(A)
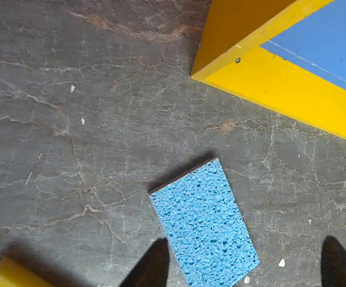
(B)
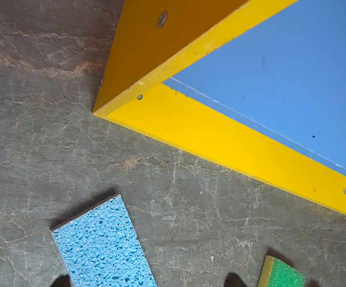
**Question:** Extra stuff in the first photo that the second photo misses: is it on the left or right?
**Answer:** left

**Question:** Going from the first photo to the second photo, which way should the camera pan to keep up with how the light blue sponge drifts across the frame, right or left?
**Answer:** left

